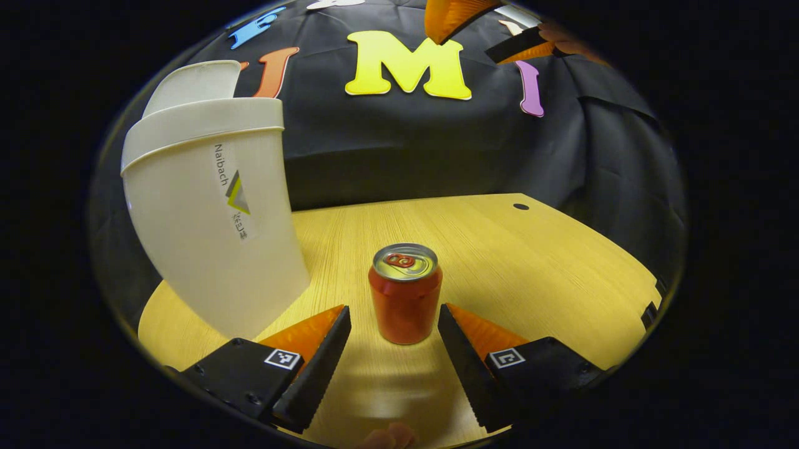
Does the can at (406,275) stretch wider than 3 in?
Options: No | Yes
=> No
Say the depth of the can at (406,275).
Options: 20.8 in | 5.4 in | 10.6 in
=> 5.4 in
